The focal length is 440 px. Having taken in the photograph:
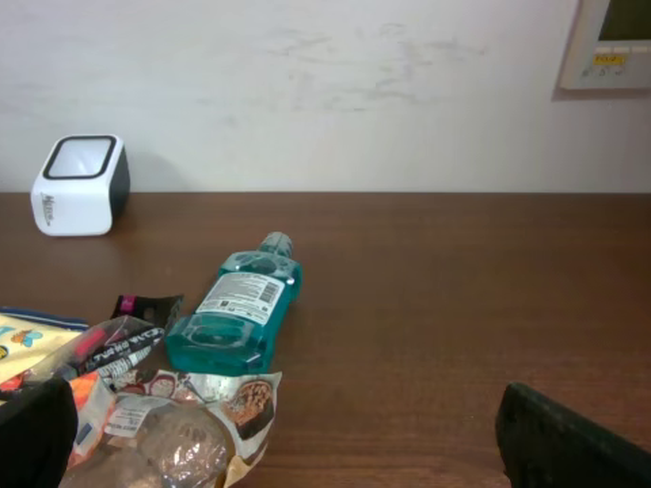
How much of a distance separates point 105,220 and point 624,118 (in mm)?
670

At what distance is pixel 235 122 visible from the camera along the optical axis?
57.9cm

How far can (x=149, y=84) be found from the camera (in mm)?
548

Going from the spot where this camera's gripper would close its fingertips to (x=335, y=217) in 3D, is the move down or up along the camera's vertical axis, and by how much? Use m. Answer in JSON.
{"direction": "up", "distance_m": 0.068}

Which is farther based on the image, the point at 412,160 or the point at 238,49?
the point at 412,160

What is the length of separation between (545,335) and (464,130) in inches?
12.51

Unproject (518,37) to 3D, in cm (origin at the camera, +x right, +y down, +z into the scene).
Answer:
(23.1, -25.0, 55.0)

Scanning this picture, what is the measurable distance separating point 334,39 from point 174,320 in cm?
38.6

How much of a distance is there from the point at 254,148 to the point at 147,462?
1.473ft

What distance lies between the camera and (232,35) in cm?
52.7

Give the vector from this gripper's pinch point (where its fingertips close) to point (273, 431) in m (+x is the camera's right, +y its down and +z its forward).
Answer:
(-0.025, 0.088, 0.191)

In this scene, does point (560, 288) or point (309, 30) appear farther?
point (309, 30)

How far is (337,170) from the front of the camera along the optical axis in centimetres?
62.2

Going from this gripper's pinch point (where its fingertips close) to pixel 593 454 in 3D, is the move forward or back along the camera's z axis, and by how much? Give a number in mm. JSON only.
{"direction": "back", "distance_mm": 24}

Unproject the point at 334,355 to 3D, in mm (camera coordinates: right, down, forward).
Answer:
(6, 88, 350)

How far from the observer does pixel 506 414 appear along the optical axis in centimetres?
9.6

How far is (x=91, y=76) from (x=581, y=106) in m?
0.633

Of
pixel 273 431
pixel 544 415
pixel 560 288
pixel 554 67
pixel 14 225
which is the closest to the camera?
pixel 544 415

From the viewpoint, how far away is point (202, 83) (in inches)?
21.71

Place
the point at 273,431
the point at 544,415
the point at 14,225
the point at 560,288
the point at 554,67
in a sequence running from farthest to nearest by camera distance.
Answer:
the point at 554,67 → the point at 14,225 → the point at 560,288 → the point at 273,431 → the point at 544,415

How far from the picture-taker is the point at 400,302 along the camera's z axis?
0.413 m

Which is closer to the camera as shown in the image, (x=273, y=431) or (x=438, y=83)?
(x=273, y=431)

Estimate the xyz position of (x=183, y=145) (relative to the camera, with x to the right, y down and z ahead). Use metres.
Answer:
(-0.196, -0.136, 0.591)

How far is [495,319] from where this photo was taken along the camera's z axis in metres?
0.400

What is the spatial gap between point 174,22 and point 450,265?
429mm

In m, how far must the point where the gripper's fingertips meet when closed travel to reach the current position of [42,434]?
0.047

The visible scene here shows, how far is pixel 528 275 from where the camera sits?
46.3 centimetres
